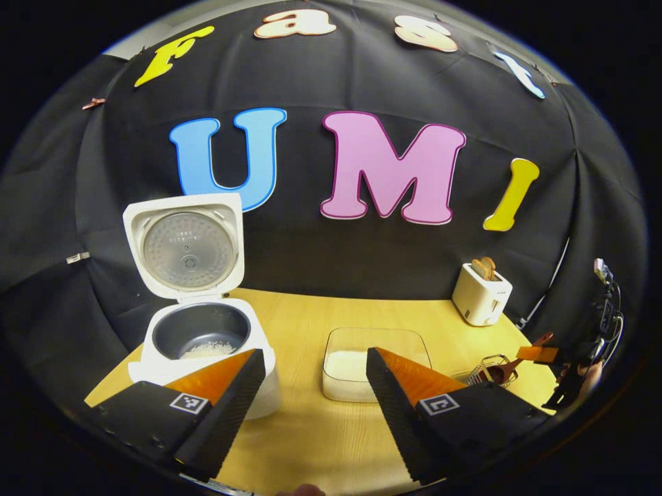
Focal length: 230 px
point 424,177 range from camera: 49.4 centimeters
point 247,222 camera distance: 58.1 centimeters
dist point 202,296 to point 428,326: 63.8 centimeters
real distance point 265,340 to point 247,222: 37.6 centimeters
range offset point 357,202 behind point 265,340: 20.0 centimeters
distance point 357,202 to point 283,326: 44.3 centimeters
